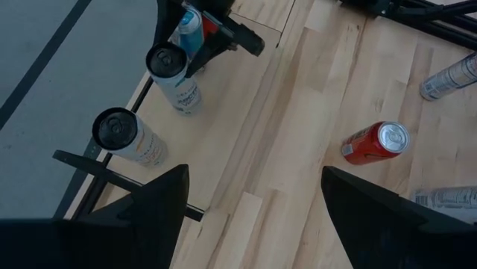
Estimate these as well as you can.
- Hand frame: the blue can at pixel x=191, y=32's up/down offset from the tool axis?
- up 0.080 m
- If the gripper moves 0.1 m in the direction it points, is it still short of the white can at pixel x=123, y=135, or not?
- yes
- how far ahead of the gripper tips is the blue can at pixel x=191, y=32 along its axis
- 0.300 m
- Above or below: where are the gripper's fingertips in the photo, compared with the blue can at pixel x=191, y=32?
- below
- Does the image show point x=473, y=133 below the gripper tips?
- no
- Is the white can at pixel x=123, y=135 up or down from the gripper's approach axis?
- down
